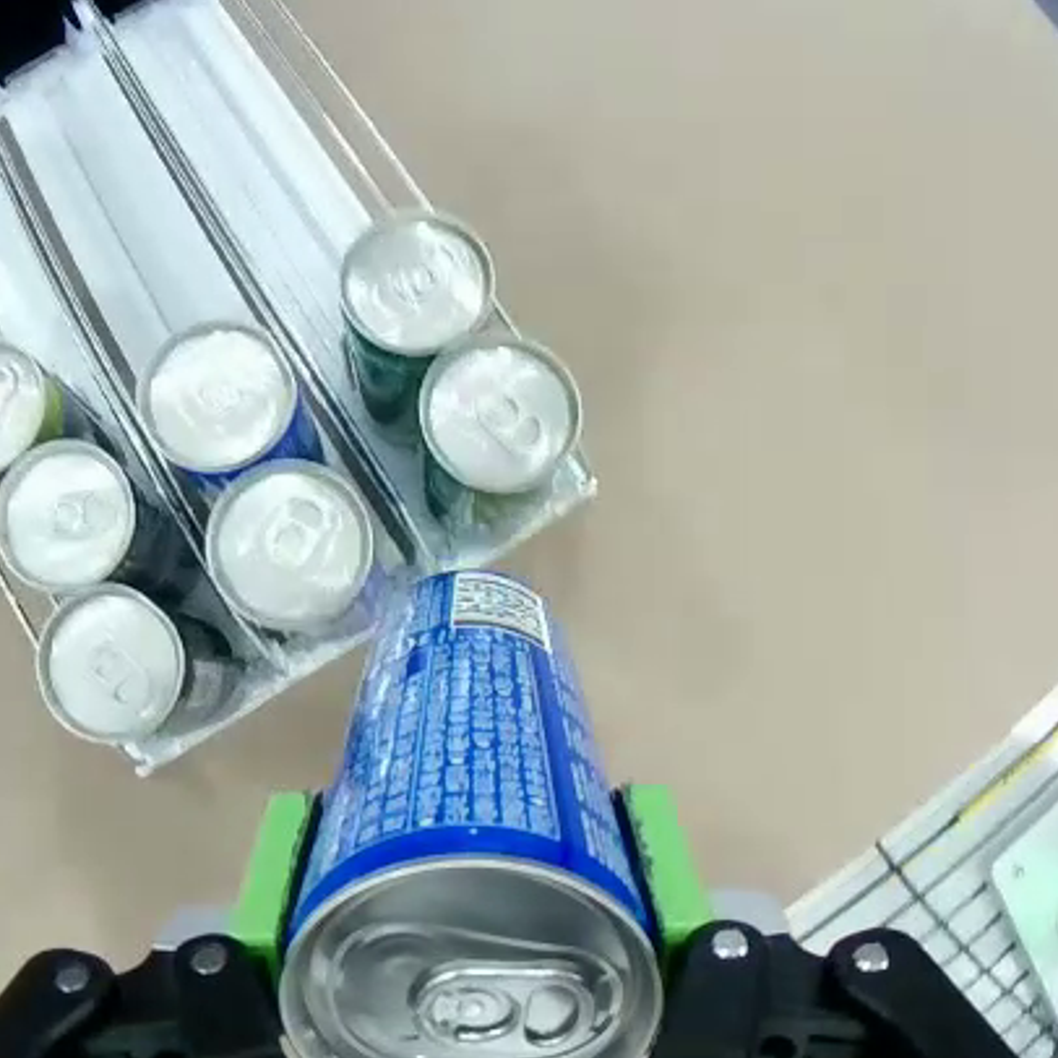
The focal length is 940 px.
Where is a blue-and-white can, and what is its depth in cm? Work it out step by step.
Location: (467, 809)
Edge pixels: (311, 849), (626, 849)
Apparent span = 626 - 311 = 315 px
Real span: about 4.5 cm
Depth = focal length * real span / apparent span = 940 * 4.5 / 315 = 13.4 cm
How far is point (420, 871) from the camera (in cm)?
11.2
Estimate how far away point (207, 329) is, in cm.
29.5
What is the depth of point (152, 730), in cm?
29.1
